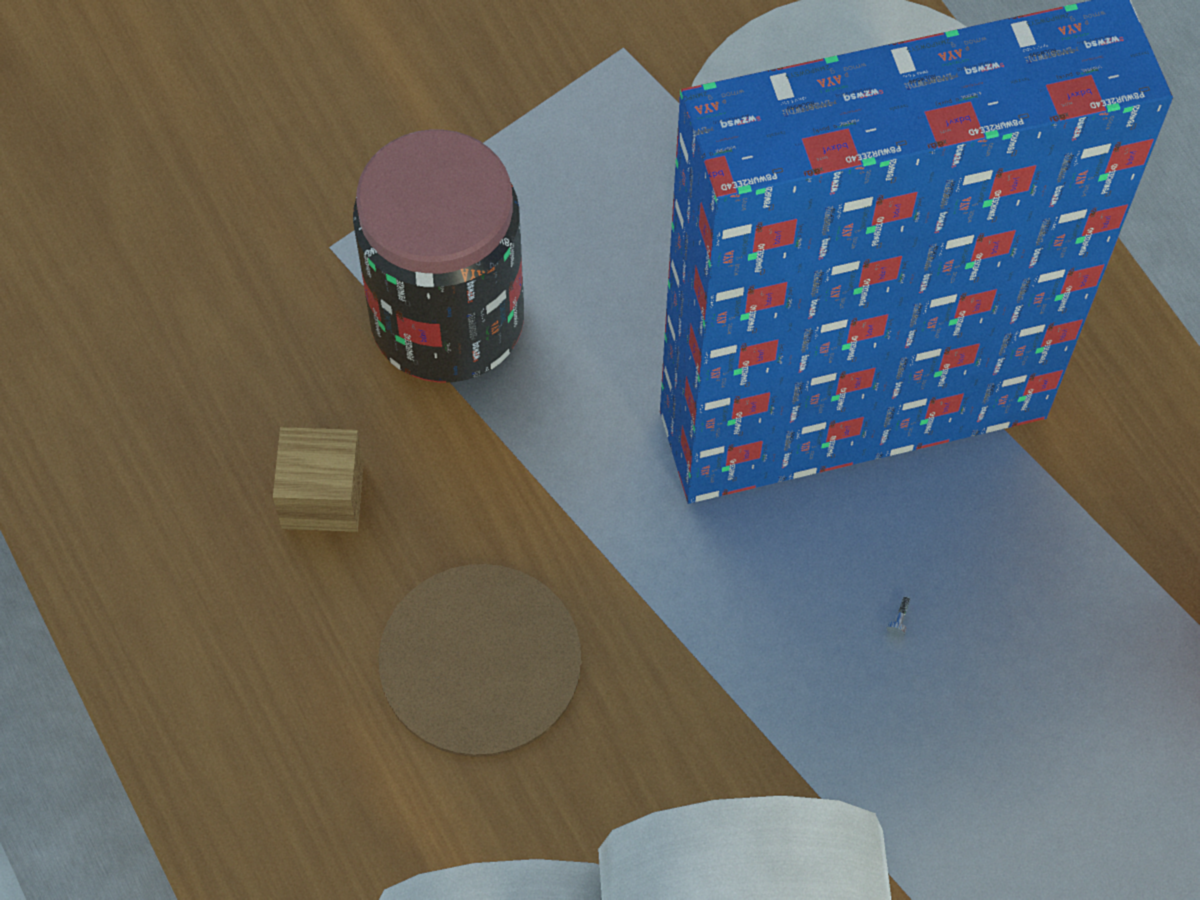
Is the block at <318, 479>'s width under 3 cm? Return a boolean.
false
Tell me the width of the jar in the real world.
7.9 cm
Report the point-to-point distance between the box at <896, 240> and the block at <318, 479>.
32.7 cm
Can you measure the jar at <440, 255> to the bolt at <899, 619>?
29.0 cm
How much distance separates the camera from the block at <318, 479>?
116.9 cm
